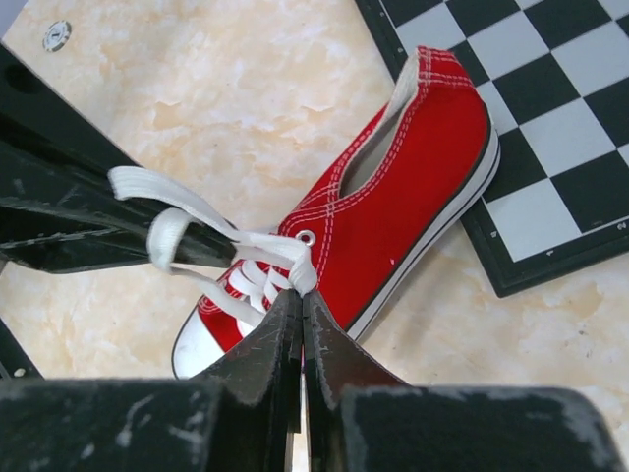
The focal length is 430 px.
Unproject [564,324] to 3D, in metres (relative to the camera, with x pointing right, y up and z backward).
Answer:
(0.136, -0.048, -0.229)

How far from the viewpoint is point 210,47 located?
387mm

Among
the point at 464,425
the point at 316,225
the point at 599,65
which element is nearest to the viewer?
the point at 464,425

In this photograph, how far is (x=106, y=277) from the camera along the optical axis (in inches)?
14.12

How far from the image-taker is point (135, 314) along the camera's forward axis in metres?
0.337

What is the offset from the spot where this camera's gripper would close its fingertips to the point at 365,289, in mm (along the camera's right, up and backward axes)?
(32, -7, -81)

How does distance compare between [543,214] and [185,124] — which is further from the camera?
[185,124]

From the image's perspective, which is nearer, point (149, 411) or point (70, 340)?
point (149, 411)

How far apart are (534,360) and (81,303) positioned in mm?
346

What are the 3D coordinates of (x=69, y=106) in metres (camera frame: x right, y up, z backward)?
(-0.074, 0.039, -0.127)

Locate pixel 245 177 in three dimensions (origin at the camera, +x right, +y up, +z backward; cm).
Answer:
(-5.4, 4.6, -33.3)

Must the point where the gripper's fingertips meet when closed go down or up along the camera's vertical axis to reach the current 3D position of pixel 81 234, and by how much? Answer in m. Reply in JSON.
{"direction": "up", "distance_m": 0.022}

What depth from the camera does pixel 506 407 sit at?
0.032m

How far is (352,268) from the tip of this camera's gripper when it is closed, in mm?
77

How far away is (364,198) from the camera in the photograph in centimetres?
21.4

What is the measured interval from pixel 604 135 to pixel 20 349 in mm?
476

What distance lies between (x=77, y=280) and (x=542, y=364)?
1.189 ft

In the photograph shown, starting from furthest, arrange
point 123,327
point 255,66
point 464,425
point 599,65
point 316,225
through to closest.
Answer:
1. point 255,66
2. point 123,327
3. point 599,65
4. point 316,225
5. point 464,425

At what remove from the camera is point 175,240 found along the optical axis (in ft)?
0.436

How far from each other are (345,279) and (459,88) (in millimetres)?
109

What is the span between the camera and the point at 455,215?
234 mm

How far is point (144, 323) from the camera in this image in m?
0.331

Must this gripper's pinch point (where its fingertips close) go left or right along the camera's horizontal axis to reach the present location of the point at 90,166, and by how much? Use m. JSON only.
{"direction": "left", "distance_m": 0.063}

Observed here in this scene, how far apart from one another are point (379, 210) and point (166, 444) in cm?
19.2

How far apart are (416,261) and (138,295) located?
226mm

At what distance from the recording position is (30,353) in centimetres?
36.8

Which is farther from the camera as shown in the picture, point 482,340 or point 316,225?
point 482,340
